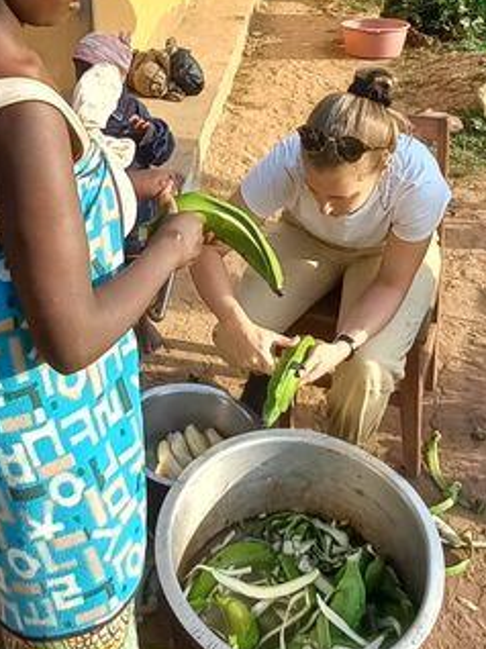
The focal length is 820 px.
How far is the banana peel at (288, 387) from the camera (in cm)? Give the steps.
Endpoints: (302, 336), (268, 427)
Physical size ~ 28.5 cm
Apparent size = sqrt((302 - 268)**2 + (427 - 336)**2) = 97 px
Depth = focal length * physical size / apparent size = 820 * 28.5 / 97 = 240.9 cm
